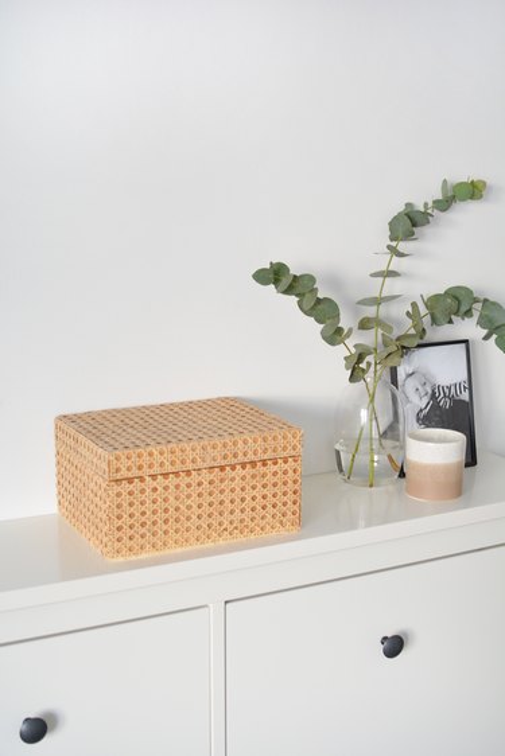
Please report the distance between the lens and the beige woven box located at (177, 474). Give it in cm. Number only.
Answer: 187
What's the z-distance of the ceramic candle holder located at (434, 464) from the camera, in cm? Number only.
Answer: 204
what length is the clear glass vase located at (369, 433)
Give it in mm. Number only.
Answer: 140
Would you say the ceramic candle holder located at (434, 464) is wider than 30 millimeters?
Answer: yep
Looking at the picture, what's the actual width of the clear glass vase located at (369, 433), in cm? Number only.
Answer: 9
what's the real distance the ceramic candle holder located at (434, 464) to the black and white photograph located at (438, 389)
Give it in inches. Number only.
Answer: 8
